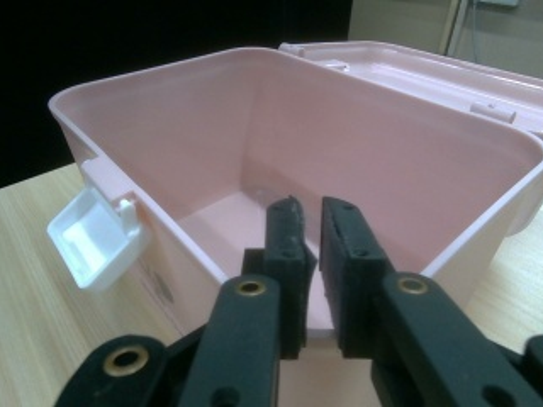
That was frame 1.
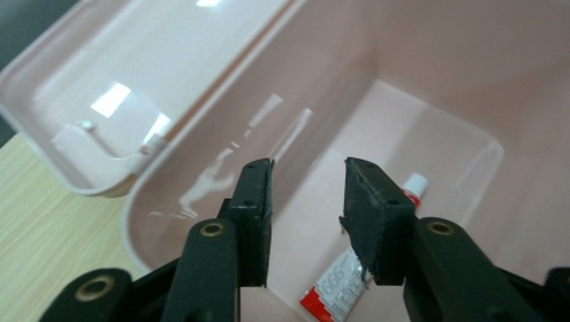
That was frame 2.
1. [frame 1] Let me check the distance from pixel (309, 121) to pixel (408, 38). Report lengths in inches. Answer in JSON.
{"result_in": 62.4}
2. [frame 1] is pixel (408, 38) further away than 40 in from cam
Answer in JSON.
{"result": true}
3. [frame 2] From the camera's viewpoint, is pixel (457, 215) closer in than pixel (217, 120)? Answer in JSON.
{"result": false}
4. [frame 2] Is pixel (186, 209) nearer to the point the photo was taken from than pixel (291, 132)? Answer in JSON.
{"result": true}
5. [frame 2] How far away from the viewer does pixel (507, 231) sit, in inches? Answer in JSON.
{"result_in": 8.2}
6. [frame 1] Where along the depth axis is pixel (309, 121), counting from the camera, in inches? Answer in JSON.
{"result_in": 11.0}
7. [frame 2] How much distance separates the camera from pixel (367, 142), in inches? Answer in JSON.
{"result_in": 10.0}
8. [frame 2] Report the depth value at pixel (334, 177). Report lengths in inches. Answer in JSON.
{"result_in": 9.7}
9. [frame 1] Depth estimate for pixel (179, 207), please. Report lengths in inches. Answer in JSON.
{"result_in": 12.0}
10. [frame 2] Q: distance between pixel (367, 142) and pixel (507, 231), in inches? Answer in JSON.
{"result_in": 4.7}
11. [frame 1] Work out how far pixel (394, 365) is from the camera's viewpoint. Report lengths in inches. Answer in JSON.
{"result_in": 2.6}
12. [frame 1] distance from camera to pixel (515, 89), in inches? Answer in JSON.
{"result_in": 12.4}
